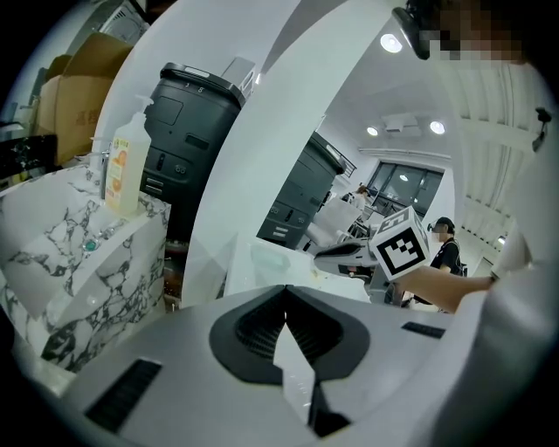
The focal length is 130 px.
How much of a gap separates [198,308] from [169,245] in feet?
2.88

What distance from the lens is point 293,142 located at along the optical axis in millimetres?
357

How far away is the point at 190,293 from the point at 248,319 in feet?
2.21

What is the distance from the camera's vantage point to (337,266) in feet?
0.70

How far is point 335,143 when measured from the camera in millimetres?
5293

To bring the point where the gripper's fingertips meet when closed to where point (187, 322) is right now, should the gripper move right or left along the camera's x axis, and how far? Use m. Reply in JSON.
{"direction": "left", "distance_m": 0.057}

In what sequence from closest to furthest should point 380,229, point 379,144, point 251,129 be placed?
1. point 380,229
2. point 251,129
3. point 379,144

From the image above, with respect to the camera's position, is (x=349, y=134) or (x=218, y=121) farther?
(x=349, y=134)

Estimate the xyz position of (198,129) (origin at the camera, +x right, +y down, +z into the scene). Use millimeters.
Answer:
(-404, -451, 500)

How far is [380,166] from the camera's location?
5.55 m

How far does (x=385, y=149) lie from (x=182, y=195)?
23.126 ft

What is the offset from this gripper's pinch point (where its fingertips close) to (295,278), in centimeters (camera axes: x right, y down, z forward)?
(3.7, 13.3, 29.8)

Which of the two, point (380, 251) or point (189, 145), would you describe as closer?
point (380, 251)

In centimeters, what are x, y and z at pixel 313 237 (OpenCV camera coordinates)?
(30.4, 14.7, 124.9)

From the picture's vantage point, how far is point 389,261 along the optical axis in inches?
5.60

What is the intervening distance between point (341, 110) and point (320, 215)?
5760 mm

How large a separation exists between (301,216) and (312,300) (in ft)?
2.69

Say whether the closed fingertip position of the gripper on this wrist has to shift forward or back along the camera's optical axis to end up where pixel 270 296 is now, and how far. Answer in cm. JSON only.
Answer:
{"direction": "back", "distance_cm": 2.4}

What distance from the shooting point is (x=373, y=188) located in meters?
5.74

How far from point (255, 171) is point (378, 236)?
1.124 feet

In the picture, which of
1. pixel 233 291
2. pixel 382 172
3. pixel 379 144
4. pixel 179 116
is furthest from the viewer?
pixel 382 172

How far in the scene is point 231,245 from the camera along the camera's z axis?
1.489 ft

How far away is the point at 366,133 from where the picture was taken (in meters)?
4.88

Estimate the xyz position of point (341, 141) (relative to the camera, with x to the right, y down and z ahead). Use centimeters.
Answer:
(281.8, -376.2, 530.1)

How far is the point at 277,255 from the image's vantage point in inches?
17.63

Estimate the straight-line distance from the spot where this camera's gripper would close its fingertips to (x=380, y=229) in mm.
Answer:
163

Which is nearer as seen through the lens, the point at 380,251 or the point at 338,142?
the point at 380,251
